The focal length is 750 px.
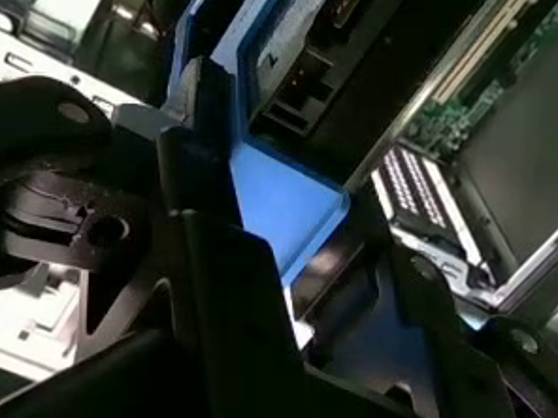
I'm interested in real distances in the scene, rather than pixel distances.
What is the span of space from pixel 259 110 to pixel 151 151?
1.12 inches

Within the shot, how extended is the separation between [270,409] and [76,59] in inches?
9.86

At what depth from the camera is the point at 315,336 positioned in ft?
0.434

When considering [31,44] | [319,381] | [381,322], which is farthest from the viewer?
[31,44]

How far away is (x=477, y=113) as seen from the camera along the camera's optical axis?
0.494 metres

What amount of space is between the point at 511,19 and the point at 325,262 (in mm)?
359

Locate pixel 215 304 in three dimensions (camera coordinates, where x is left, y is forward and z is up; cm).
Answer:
(0.7, 8.5, -1.1)

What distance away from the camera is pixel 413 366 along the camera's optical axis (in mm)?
106

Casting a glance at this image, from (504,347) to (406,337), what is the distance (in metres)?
0.022

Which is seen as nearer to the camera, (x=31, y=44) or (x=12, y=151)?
(x=12, y=151)

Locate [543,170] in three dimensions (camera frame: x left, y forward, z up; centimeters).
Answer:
(-14.0, 41.0, 2.1)

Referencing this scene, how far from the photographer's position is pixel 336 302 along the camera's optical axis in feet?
0.442

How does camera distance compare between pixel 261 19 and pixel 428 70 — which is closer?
pixel 428 70

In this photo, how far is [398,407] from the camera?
0.316 feet

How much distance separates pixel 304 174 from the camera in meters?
0.134

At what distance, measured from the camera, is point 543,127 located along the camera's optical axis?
43.1cm

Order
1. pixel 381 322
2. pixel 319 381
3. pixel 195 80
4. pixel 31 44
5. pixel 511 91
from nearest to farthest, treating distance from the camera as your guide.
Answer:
pixel 319 381 < pixel 381 322 < pixel 195 80 < pixel 31 44 < pixel 511 91

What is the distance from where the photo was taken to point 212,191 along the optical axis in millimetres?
109

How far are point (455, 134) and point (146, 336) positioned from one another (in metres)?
0.440

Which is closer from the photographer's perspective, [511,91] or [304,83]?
[304,83]

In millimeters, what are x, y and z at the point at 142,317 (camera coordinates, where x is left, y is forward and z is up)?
(18, 97, -14)

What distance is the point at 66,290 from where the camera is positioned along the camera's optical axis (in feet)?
1.822
